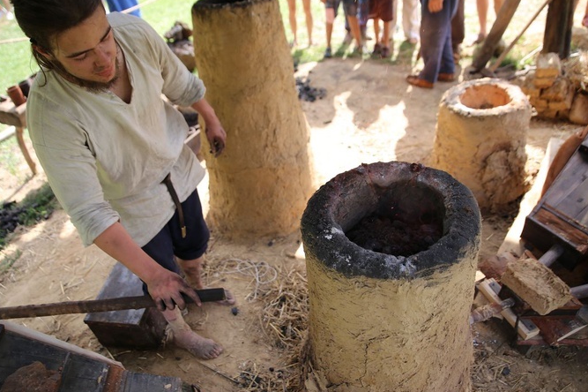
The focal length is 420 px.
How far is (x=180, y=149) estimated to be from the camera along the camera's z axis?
2.40m

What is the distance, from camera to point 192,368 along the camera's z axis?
9.40ft

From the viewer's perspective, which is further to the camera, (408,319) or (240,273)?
(240,273)

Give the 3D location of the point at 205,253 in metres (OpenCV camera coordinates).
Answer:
(-0.81, 0.53, 3.82)

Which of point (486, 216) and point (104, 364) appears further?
point (486, 216)

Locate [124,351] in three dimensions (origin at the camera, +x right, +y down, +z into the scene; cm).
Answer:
(-123, 113, 302)

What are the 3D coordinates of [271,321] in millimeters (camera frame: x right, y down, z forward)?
(-165, 932, 3112)

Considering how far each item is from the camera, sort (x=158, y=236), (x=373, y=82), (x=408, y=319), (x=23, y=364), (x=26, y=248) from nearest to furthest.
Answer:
(x=408, y=319) → (x=23, y=364) → (x=158, y=236) → (x=26, y=248) → (x=373, y=82)

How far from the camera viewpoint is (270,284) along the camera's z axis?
3.45m

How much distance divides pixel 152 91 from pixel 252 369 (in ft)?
6.18

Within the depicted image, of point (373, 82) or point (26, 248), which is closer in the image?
point (26, 248)

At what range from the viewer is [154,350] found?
301 centimetres

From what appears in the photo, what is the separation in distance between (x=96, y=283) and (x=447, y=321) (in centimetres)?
318

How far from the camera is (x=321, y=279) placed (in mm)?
1680

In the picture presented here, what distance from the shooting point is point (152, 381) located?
2.09 metres

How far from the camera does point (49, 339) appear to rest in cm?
224

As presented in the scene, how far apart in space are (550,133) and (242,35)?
3.80m

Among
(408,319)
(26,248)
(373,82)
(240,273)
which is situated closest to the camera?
(408,319)

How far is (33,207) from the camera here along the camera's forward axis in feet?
15.8

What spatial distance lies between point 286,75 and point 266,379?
7.47ft

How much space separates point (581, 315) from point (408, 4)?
19.9 feet

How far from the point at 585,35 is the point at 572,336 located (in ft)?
17.2

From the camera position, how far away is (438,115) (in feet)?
13.0
